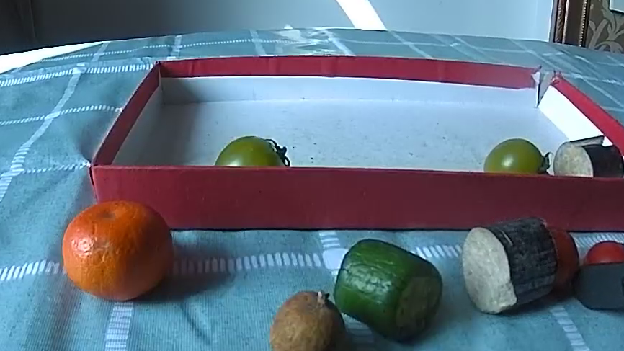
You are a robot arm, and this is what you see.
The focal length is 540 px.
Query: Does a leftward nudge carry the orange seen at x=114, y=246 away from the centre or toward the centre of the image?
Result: away from the centre
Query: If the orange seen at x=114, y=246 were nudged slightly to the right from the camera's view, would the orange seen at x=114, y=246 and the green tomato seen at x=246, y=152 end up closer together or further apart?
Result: closer together
